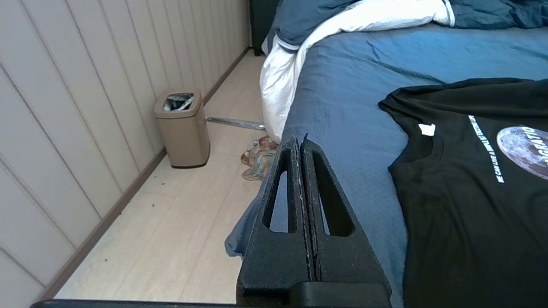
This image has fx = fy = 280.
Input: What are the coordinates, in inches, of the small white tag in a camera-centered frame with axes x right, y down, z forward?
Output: 10.4, -2.0, 18.8
